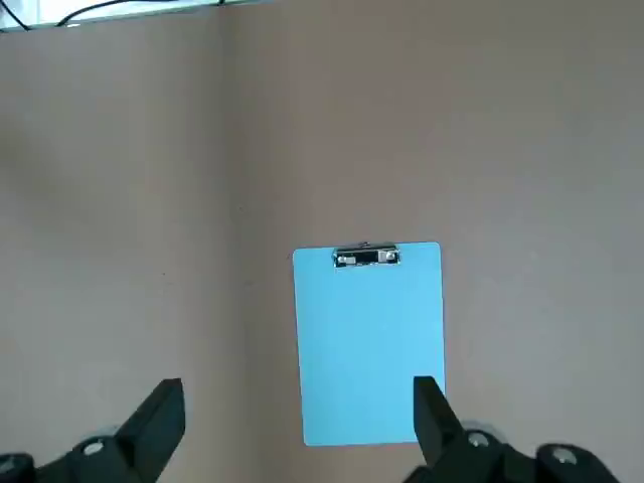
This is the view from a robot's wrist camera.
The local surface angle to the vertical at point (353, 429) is 90 deg.
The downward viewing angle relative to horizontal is 87 deg.
